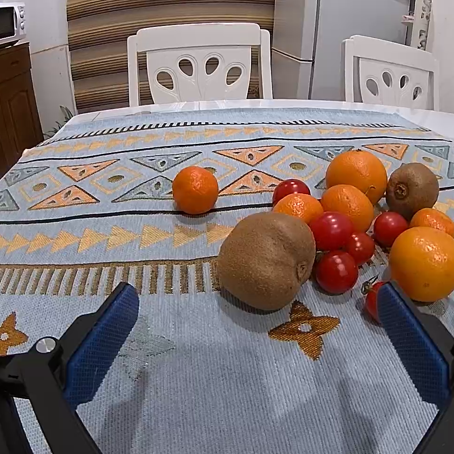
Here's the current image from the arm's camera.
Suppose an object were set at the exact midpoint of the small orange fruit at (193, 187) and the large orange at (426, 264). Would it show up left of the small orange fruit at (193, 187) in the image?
no
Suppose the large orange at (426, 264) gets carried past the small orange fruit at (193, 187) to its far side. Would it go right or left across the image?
left
